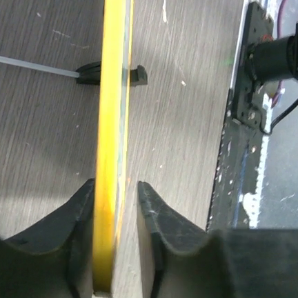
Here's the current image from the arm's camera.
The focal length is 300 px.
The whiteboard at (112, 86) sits 0.08 m from the gripper's fingertips.
